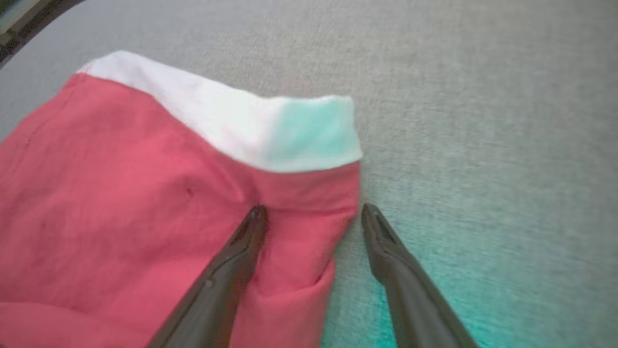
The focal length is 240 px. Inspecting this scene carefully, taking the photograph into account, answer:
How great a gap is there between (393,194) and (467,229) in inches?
1.16

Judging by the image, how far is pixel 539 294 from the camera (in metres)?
0.076

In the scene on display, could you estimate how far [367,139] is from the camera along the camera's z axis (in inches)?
4.30

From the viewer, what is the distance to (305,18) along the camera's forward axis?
154mm

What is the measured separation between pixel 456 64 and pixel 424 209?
0.077m

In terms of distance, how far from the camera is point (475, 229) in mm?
87

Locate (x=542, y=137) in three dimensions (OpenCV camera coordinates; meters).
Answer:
(0.094, -0.022, 0.093)

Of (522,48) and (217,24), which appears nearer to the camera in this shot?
(522,48)

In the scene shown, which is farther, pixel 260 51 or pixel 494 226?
pixel 260 51

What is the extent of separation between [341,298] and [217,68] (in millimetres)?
154

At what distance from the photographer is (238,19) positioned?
17.2 cm

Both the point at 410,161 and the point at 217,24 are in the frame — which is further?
the point at 217,24

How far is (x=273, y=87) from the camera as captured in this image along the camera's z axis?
135 millimetres

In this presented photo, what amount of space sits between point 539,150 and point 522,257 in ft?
0.146

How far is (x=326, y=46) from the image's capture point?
138 millimetres

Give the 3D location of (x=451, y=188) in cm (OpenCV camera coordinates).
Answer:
(5.6, -0.2, 9.4)

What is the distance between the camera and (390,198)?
0.098 meters
